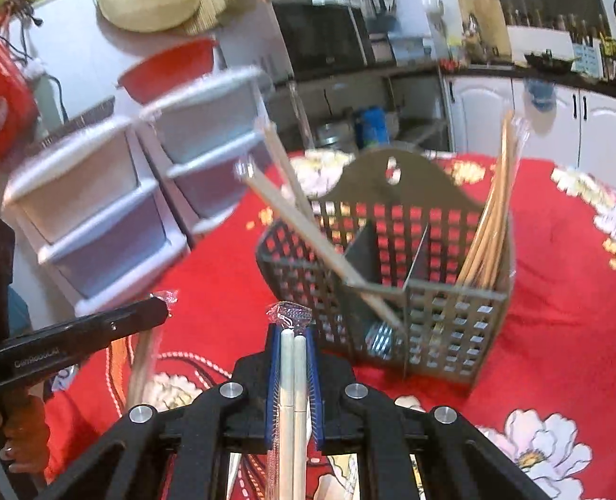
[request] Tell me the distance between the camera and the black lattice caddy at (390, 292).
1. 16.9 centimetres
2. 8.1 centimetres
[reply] 1
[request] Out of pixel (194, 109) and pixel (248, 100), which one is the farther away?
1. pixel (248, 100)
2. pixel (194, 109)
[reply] 1
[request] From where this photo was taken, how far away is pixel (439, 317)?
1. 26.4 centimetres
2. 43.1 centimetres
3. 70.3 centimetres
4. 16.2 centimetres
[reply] 4
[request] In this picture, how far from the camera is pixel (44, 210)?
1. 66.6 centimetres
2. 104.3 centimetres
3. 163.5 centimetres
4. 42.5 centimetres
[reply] 4
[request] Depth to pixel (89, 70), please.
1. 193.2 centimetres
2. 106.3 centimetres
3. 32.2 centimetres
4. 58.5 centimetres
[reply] 4
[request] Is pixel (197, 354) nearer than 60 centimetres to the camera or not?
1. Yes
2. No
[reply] 1
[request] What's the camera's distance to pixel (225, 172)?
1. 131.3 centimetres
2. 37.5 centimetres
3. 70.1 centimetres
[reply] 3
